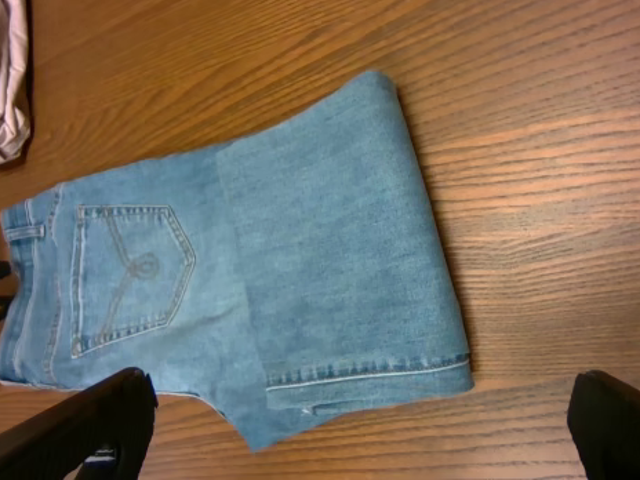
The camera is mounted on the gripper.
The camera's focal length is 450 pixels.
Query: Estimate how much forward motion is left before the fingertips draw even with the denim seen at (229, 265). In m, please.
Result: 0.258
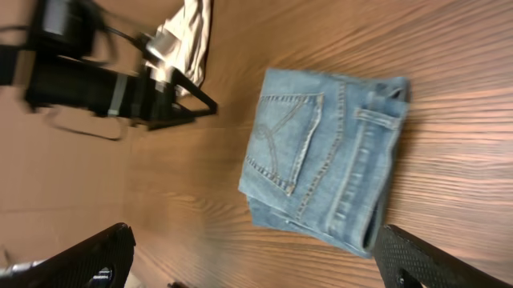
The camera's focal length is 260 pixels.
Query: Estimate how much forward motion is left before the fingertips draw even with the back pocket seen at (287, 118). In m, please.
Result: 0.290
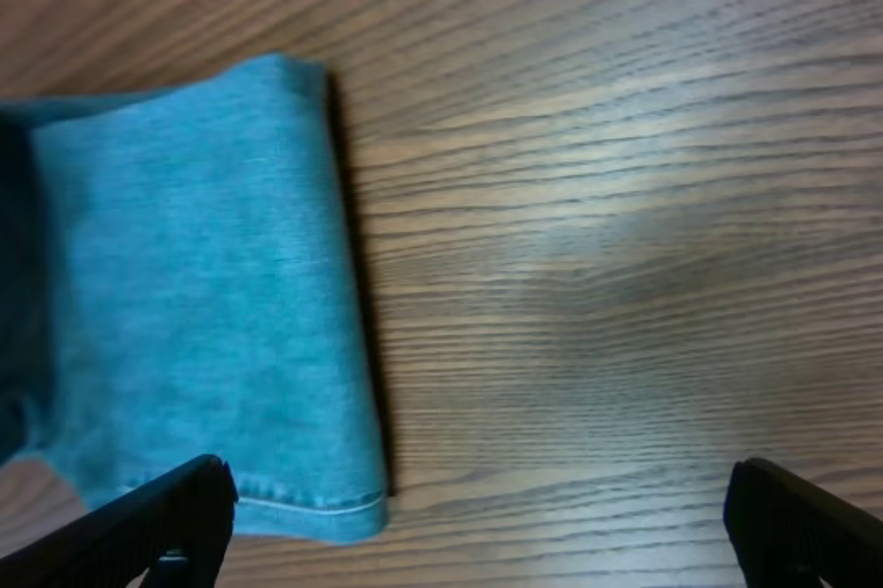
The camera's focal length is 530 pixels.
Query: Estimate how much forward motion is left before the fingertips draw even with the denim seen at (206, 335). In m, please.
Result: 0.154
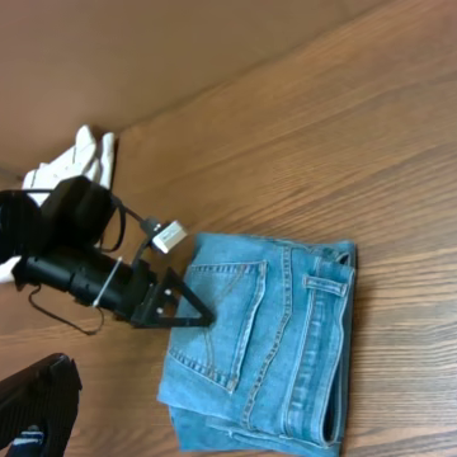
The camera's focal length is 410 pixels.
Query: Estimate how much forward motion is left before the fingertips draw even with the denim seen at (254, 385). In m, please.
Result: 0.239
